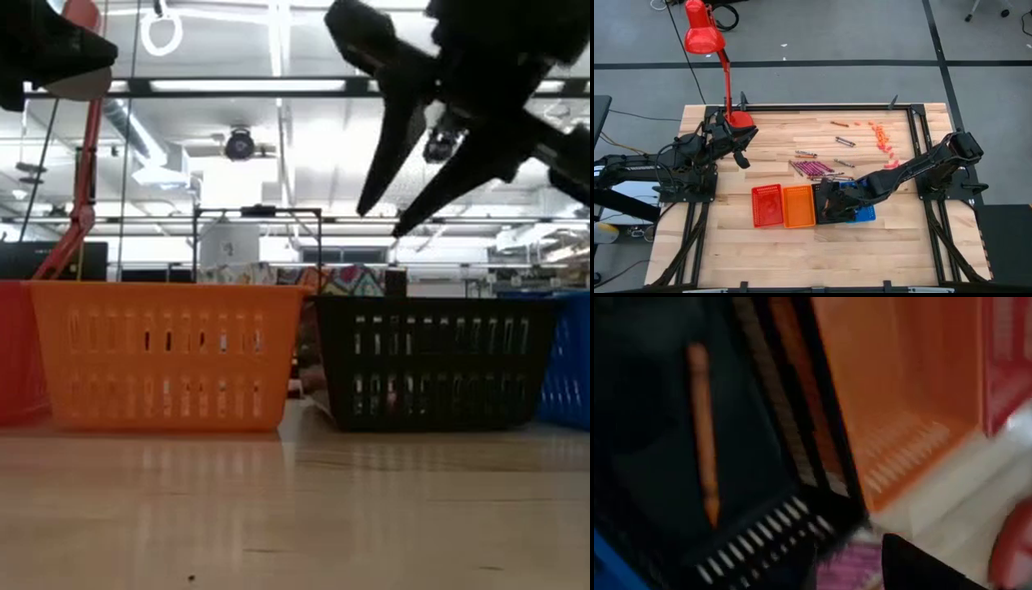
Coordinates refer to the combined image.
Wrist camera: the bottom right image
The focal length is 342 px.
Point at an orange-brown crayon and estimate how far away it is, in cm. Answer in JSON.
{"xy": [702, 433], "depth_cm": 17.0}
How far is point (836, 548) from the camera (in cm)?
18.1
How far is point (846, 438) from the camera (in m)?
0.155
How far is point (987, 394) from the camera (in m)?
0.214
